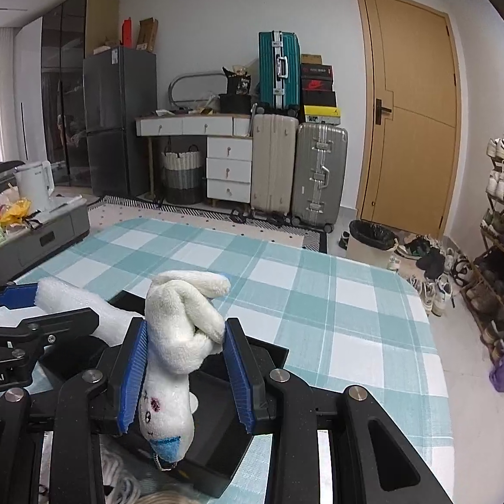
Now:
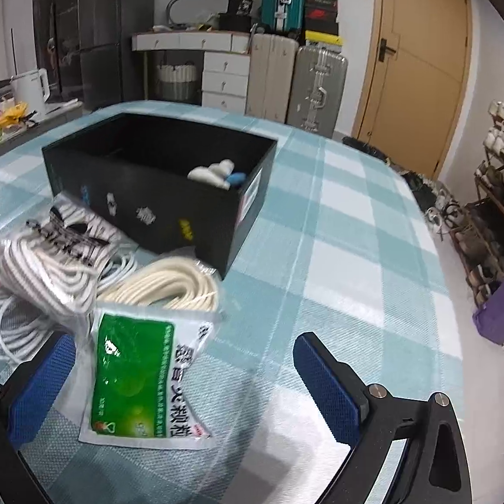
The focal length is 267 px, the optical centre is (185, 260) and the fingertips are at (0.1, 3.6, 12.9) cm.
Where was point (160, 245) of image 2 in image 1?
[161, 470]
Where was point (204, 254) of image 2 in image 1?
[201, 486]
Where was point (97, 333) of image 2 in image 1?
out of view
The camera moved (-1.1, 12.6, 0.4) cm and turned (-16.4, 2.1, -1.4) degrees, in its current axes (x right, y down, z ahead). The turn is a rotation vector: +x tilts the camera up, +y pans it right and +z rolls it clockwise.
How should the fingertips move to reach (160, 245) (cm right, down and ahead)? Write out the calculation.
Same point in image 1: (161, 470)
Lens distortion: too large to triangulate
Estimated depth ≈ 19.9 cm
Right of the camera = (x - centre x) · depth / focal length = (160 - 185) · 19.9 / 267 = -1.9 cm
Down from the camera = (y - centre y) · depth / focal length = (245 - 260) · 19.9 / 267 = -1.1 cm
Offset = (right, down, depth) - fingertips = (-1.9, -1.1, 19.9) - (0.1, 3.6, 12.9) = (-2.0, -4.7, 7.0) cm
Between the fingers? no
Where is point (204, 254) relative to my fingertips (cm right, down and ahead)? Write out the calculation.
Same point in image 1: (201, 486)
Lens distortion: too large to triangulate
Estimated depth ≈ 18.4 cm
Right of the camera = (x - centre x) · depth / focal length = (204 - 185) · 18.4 / 267 = 1.3 cm
Down from the camera = (y - centre y) · depth / focal length = (254 - 260) · 18.4 / 267 = -0.4 cm
Offset = (right, down, depth) - fingertips = (1.3, -0.4, 18.4) - (0.1, 3.6, 12.9) = (1.2, -4.0, 5.5) cm
Between the fingers? no
